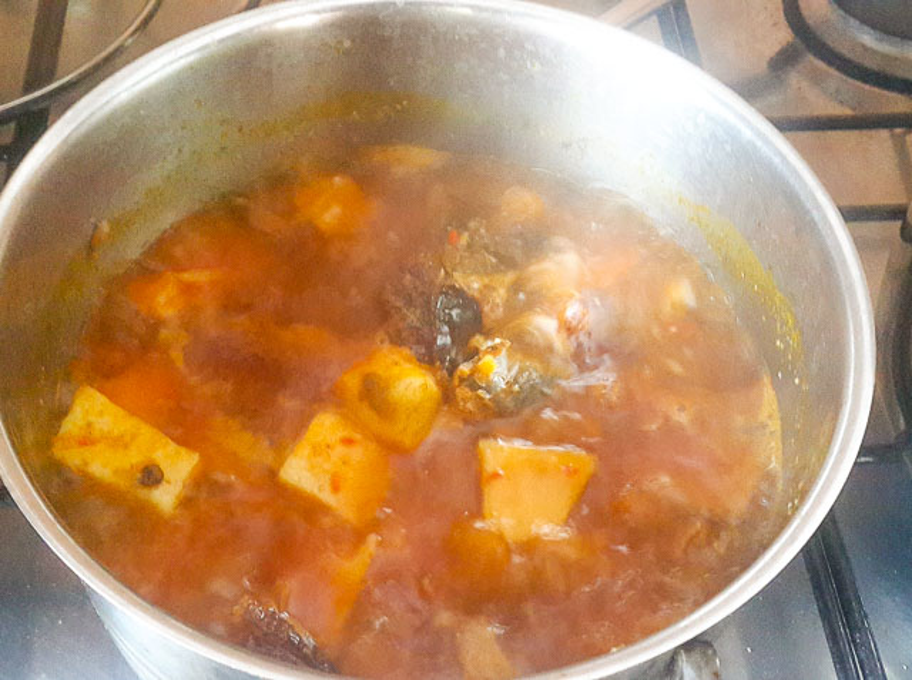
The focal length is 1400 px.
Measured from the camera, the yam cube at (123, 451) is 38.4 centimeters away.
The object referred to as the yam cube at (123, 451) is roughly 3.8 centimeters long.
